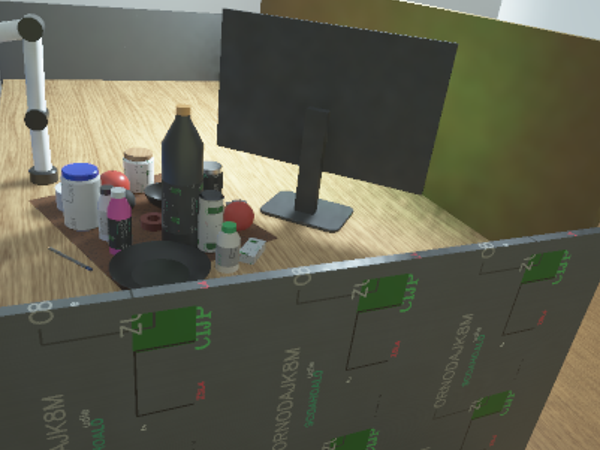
How far would I have to move to get from the bottle located at <181, 178> to pixel <373, 59> in a straight line?
Answer: approximately 0.51 m
Guess how far the bottle located at <181, 178> is from the lens.
Answer: approximately 1.10 m
Is distance camera to the jar located at <138, 168> smaller than 2.9 m? Yes or no?
Answer: yes
How far away does pixel <0, 5> sit from the point where this was shot?
Answer: approximately 2.18 m
depth of pixel <374, 109>
Answer: approximately 1.26 m
Pixel <277, 91> — depth?
Answer: approximately 1.33 m
